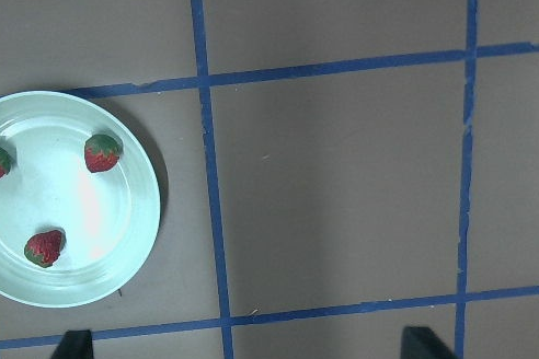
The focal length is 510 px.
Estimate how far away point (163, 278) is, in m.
0.505
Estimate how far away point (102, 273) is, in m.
0.486
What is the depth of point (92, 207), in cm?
47.7
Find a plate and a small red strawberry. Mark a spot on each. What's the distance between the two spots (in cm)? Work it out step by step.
Plate: pixel (106, 210), depth ~ 47.8 cm
Small red strawberry: pixel (102, 149), depth ~ 43.7 cm
Gap in the image plane ~ 5.2 cm
Depth gap = 47.8 - 43.7 = 4.1 cm
Distance = sqrt(gap in the image plane**2 + depth gap**2) = sqrt(5.2**2 + 4.1**2) = 6.6 cm
